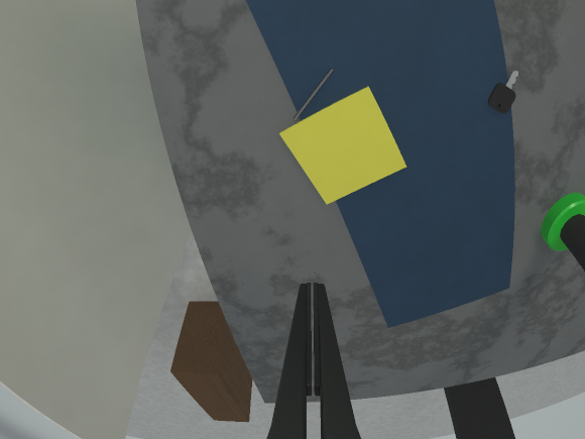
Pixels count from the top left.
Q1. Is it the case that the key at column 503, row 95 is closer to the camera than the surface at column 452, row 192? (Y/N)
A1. Y

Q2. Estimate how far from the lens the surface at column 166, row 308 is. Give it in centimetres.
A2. The camera is 166.6 cm from the surface at column 166, row 308.

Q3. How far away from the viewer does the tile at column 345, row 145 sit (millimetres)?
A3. About 301 mm from the camera.

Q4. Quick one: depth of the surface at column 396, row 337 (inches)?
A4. 19.7 in.

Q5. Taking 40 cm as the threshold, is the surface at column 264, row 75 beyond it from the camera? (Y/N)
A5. N

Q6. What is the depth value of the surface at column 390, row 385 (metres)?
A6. Roughly 0.616 m.

